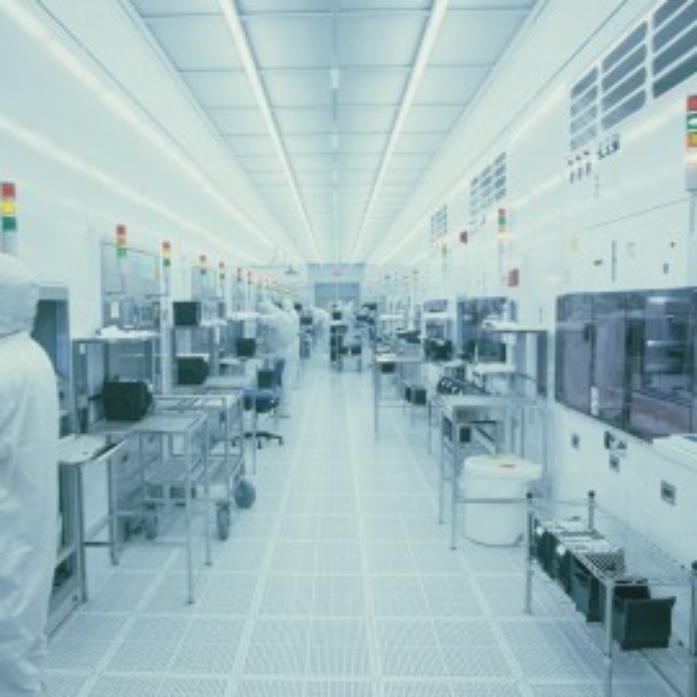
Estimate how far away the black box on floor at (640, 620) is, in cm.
240.4
